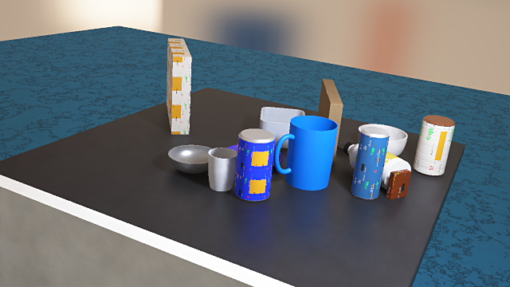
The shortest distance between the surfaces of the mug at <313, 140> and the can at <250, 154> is 0.020 metres.
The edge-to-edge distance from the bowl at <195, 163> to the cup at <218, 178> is 0.017 metres.
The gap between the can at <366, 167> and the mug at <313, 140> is 0.045 metres.
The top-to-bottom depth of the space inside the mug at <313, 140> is 0.118 metres.
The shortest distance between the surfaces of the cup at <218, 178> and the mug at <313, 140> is 0.070 metres.
